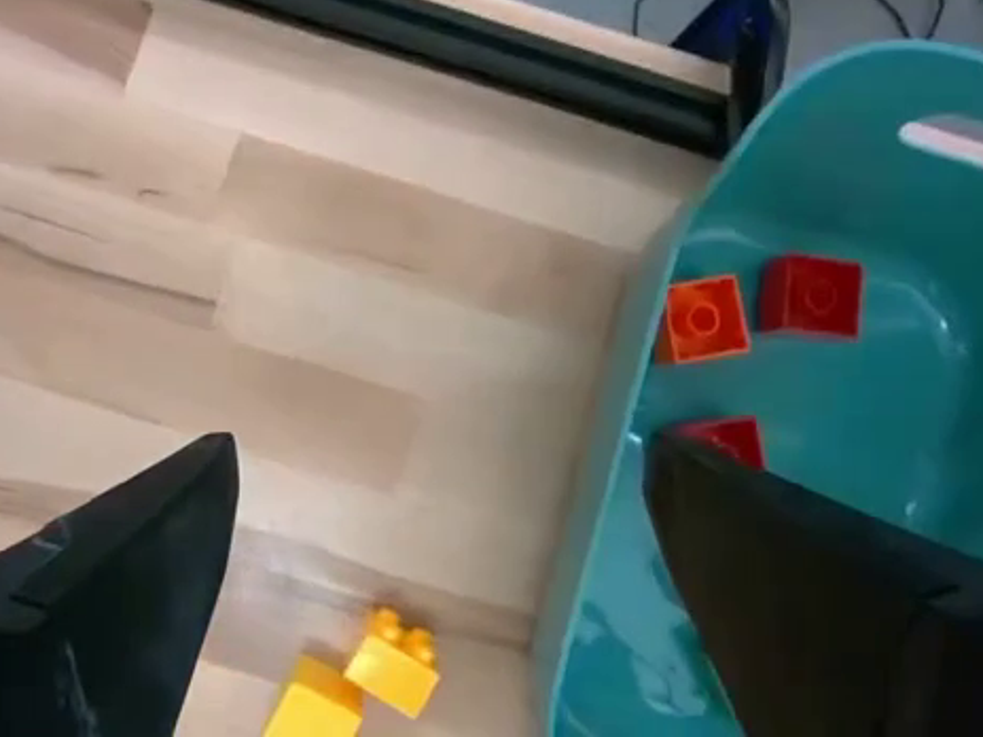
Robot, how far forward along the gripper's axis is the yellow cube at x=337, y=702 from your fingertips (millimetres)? 102 mm.
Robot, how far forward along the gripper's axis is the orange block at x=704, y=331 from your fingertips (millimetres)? 170 mm.
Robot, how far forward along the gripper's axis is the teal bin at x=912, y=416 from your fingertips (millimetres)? 174 mm.
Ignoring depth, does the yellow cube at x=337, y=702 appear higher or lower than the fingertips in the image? Lower.
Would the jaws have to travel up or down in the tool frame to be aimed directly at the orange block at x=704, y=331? Down.
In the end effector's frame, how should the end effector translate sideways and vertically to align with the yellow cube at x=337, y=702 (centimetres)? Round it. Left 3 cm and down 16 cm.
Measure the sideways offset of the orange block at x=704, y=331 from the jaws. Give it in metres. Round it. Right 0.12 m.
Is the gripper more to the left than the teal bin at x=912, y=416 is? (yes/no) Yes.
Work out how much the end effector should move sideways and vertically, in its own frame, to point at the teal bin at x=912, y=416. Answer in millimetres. Right 216 mm and down 76 mm.
